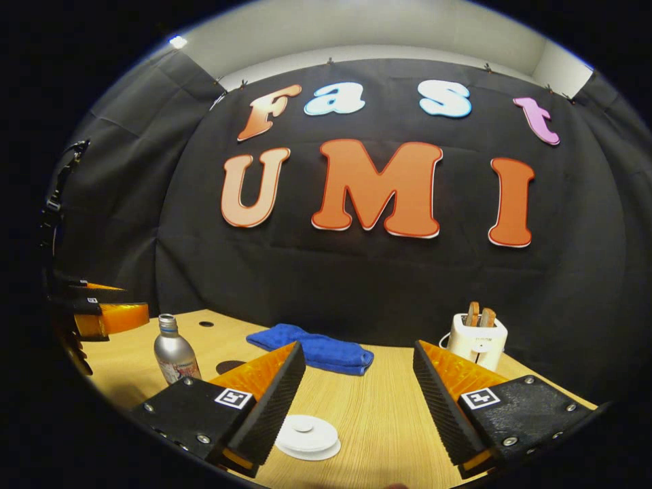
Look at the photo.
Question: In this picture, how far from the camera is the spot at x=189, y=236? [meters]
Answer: 0.798m

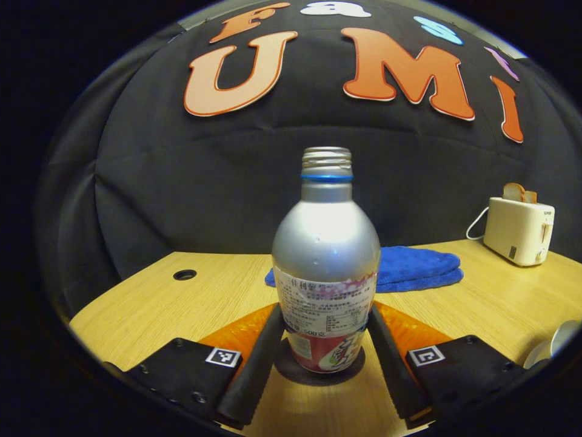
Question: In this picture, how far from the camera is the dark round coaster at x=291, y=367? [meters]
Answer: 0.122m

